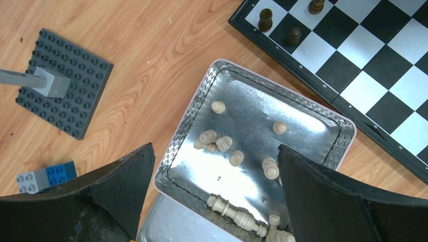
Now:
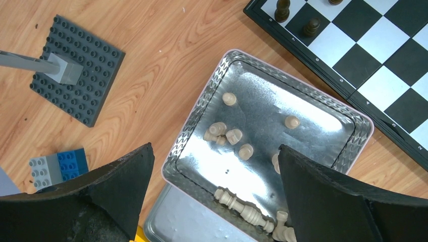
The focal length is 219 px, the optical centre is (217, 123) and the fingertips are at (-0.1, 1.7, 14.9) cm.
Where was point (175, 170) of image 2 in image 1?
[167, 180]
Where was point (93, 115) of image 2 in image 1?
[82, 127]
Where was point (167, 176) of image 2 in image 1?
[159, 186]
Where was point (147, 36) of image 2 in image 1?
[134, 47]
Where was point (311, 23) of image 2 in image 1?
[293, 32]
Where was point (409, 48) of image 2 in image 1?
[385, 54]
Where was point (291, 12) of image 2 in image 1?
[274, 22]
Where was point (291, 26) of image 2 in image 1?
[274, 35]
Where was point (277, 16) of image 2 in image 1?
[261, 26]
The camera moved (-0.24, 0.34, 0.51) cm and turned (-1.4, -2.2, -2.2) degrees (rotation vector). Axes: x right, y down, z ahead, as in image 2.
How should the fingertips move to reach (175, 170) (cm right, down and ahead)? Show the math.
In image 1: (167, 180)
Lens distortion: small
Without the rotation = (167, 180) rotated by (1.4, 2.2, 2.2) degrees = (174, 172)
Parallax in y = 172 − 170 = 2 px, too small to triangulate
Depth ≈ 29.3 cm
Right of the camera = (x − centre x) × depth / focal length = (175 − 217) × 29.3 / 219 = -5.6 cm
Down from the camera = (y − centre y) × depth / focal length = (170 − 123) × 29.3 / 219 = 6.3 cm
From the fingertips = (right, down, depth) − fingertips = (-5.6, 6.3, 29.3) − (-0.1, 1.7, 14.9) = (-5.5, 4.6, 14.4) cm
Would the fingertips close on that exact spot? no
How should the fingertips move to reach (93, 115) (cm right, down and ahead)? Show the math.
In image 1: (82, 127)
Lens distortion: small
Without the rotation = (82, 127) rotated by (1.4, 2.2, 2.2) degrees = (93, 117)
Parallax in y = 117 − 115 = 2 px, too small to triangulate
Depth ≈ 33.0 cm
Right of the camera ≈ -19.0 cm
Down from the camera ≈ -1.2 cm
From the fingertips = (right, down, depth) − fingertips = (-19.0, -1.2, 33.0) − (-0.1, 1.7, 14.9) = (-18.9, -2.9, 18.1) cm
Would the fingertips close on that exact spot? no
